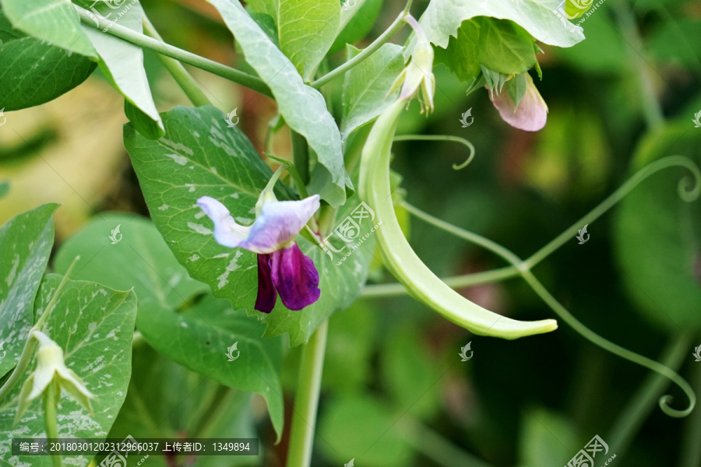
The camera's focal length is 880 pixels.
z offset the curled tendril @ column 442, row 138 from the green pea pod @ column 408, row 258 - 84 mm
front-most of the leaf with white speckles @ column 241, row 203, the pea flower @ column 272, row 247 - the pea flower
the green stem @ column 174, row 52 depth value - 209 mm
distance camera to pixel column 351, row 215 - 261 mm
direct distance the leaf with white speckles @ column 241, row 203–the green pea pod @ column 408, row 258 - 61 mm
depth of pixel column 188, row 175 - 232 mm
